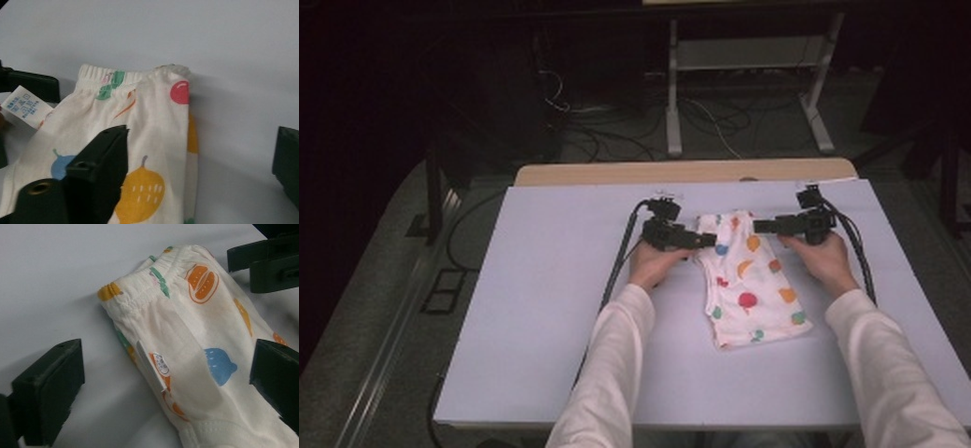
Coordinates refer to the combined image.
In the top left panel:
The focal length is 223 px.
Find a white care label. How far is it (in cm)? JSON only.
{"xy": [25, 107], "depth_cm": 16.9}
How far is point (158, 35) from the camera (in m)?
0.205
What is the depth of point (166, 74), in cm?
12.8
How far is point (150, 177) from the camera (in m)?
0.118
